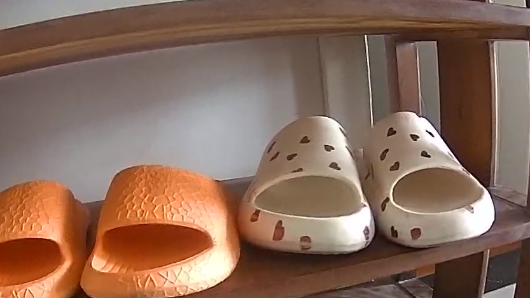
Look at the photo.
- width of the heart-print slipper at [303, 203] in scene: 3.5 in
- depth reading for the orange foam slide at [166, 226]: 13.2 in
- the heart-print slipper at [303, 203] to the orange foam slide at [166, 226] dist: 4.2 in
